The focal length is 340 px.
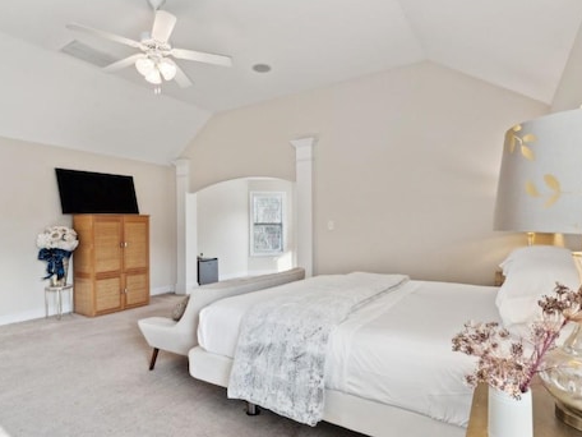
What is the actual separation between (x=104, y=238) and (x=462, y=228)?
4.75 metres

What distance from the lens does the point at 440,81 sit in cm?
393

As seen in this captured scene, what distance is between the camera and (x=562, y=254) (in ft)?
6.38

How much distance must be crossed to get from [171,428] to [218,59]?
2.86 metres

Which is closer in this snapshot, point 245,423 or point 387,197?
point 245,423

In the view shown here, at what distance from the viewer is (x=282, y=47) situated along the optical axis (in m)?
3.74

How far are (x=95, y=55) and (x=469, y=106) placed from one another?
4.18m

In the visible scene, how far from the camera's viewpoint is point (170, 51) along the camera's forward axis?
115 inches

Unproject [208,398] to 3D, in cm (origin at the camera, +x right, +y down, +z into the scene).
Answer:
(-60, 131, 244)

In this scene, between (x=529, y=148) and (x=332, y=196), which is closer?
(x=529, y=148)

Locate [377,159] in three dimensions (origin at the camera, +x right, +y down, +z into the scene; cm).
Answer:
(107, -72, 429)

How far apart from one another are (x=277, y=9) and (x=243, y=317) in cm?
260

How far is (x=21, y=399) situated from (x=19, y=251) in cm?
287

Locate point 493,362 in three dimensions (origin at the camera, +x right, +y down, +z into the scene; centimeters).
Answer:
(47, 34, 77)

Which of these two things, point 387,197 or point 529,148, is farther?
point 387,197

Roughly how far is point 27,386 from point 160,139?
4.13m

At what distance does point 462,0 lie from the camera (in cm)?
246

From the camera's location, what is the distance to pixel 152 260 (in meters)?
6.22

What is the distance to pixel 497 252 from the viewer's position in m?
3.52

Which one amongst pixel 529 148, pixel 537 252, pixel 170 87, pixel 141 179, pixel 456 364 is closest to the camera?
pixel 529 148

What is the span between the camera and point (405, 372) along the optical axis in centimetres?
153

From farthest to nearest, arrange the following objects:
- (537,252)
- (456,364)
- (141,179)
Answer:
(141,179)
(537,252)
(456,364)

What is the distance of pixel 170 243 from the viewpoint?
21.5ft
